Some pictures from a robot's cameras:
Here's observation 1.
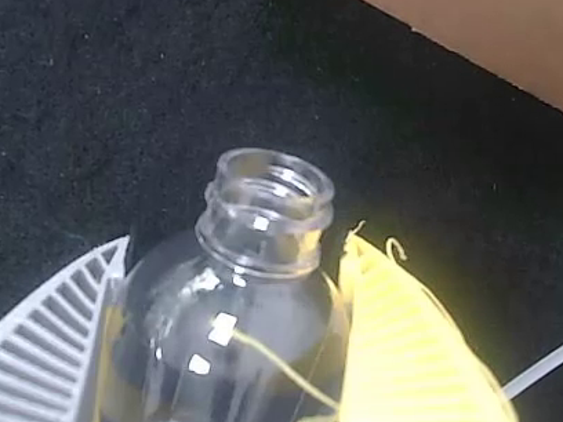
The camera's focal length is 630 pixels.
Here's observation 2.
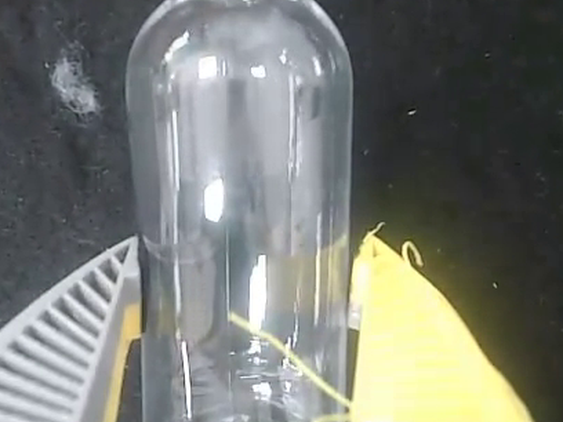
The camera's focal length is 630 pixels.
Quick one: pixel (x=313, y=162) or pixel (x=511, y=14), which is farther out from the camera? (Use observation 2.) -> pixel (x=511, y=14)
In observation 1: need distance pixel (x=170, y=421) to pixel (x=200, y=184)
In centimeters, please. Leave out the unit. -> 6.8
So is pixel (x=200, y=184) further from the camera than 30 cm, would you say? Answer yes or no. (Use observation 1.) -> No
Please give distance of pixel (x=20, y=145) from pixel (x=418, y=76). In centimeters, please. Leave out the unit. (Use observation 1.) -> 10.6
